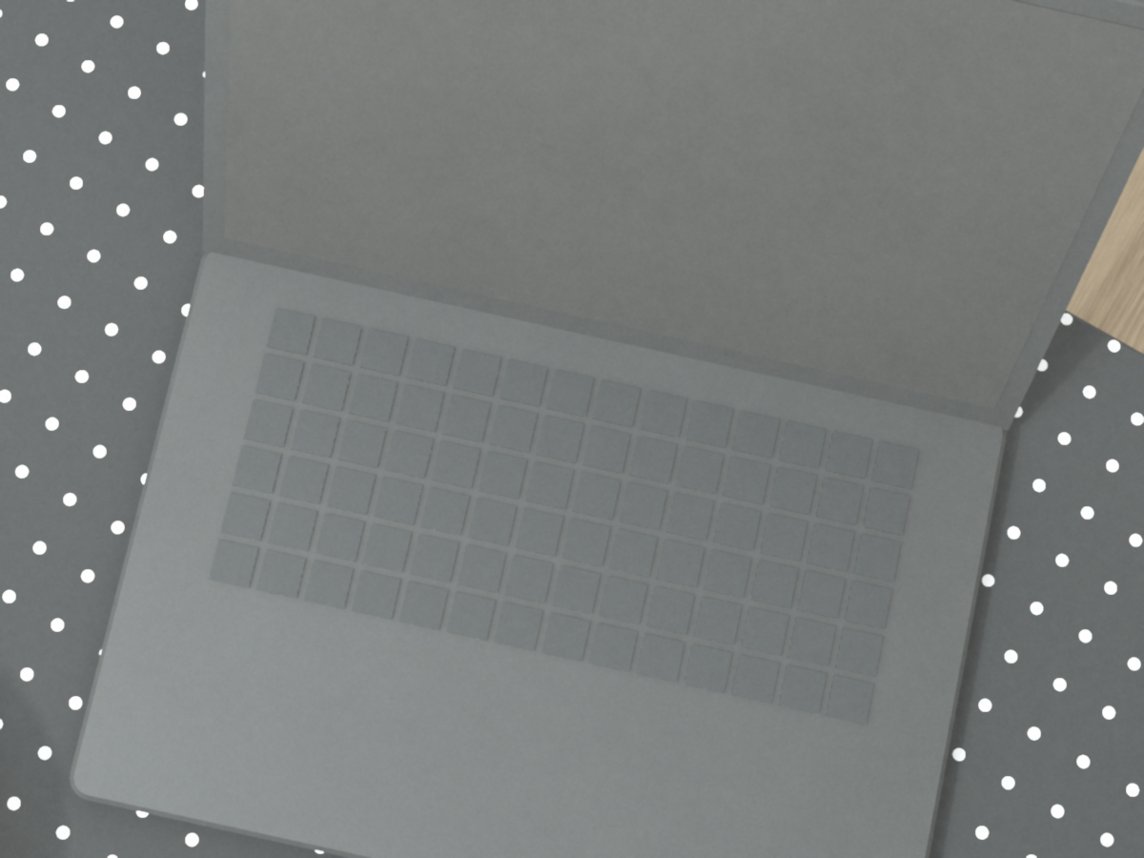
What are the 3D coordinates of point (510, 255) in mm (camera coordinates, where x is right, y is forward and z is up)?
(-24, 759, 67)

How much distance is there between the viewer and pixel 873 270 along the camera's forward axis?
73.5 cm

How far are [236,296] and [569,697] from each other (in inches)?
8.15

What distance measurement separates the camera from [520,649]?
764mm

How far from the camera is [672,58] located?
2.228 ft

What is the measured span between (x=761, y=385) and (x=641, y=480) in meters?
0.06

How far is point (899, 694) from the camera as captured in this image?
76.7 cm

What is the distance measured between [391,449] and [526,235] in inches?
3.98

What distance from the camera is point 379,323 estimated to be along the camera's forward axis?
2.566 feet

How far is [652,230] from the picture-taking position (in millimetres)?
738

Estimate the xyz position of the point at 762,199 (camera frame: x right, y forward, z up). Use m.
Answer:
(0.070, 0.719, 0.084)

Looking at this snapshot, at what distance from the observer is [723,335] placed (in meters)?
0.77

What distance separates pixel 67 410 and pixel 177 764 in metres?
0.15

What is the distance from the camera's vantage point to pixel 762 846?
2.481ft

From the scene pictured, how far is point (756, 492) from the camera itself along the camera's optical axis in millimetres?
776

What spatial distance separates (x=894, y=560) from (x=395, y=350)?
0.706ft

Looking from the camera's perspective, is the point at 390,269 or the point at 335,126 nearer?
the point at 335,126

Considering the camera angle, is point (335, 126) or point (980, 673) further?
point (980, 673)

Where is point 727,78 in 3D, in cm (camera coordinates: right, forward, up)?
(5.4, 68.2, 12.2)

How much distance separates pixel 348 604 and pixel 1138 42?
358 mm
